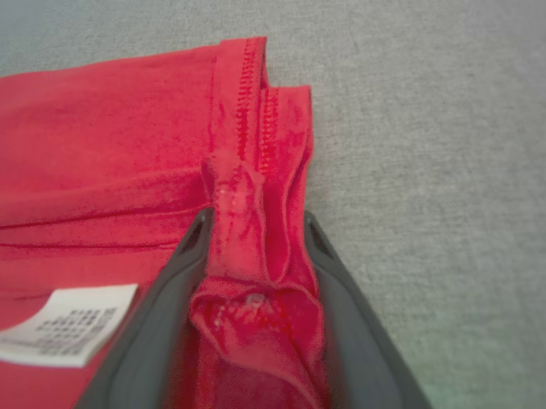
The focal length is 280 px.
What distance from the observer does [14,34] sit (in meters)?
0.15

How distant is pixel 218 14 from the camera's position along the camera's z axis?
0.13 m

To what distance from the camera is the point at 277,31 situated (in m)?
0.13

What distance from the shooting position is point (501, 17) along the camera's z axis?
123mm

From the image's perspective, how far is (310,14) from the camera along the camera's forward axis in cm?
13.0

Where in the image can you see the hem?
[260, 113]

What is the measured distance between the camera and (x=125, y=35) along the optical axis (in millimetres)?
134

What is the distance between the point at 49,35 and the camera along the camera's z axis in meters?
0.14
